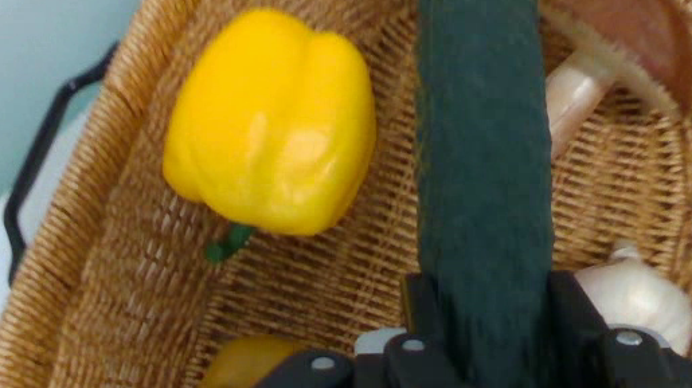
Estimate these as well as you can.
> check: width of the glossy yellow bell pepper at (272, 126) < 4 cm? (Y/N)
N
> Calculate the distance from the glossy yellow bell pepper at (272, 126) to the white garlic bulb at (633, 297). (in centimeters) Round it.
14
